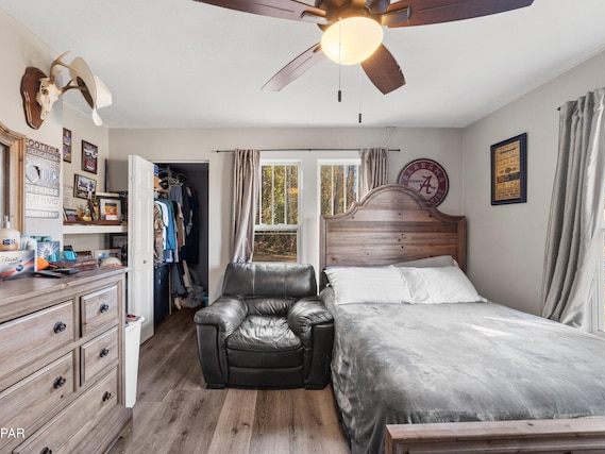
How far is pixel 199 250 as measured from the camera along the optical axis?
5.08 m

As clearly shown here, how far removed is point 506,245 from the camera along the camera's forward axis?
9.33ft

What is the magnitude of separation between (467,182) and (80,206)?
432cm

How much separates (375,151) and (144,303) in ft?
10.2

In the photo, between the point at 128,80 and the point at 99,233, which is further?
the point at 99,233

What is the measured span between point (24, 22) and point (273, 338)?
2553mm

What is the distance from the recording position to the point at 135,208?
2.87 m

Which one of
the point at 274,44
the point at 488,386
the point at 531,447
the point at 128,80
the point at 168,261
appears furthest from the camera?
the point at 168,261

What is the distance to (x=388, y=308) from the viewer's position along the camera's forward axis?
2.39m

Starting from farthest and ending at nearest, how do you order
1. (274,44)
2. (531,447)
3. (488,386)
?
(274,44) → (488,386) → (531,447)

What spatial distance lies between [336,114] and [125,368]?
2824 millimetres

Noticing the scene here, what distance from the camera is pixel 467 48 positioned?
1936 millimetres

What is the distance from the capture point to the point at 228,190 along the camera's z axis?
3433 millimetres

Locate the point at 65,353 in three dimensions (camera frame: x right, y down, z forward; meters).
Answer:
(-1.04, 0.56, 1.21)

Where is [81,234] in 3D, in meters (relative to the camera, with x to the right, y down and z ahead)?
(-2.31, 0.08, 2.88)

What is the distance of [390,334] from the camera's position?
71.2 inches

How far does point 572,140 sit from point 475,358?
1.71 metres

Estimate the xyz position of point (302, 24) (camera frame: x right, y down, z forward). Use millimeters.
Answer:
(-5, -1163, 1657)

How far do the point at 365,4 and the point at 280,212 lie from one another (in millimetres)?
2557

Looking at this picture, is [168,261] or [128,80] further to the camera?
[168,261]

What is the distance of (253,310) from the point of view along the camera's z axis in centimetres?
283

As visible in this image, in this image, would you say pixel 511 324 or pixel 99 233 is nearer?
pixel 511 324

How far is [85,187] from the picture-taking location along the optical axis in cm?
297
